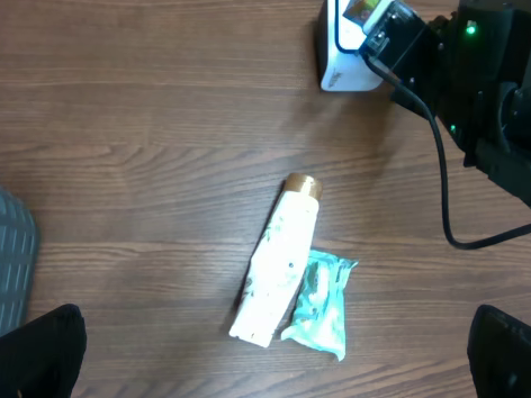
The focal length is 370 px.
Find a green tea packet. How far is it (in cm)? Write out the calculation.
Position in the image: (315, 329)
Opposite edges: (311, 348), (343, 259)
Size in pixels = √((343 − 311)² + (348 − 259)²) = 95 px
True size ≈ 11.4 cm
Distance = focal length × true size / size in pixels = 370 × 11.4 / 95 = 44.4 cm
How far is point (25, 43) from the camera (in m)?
0.476
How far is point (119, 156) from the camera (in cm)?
46.5
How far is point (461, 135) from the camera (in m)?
0.315
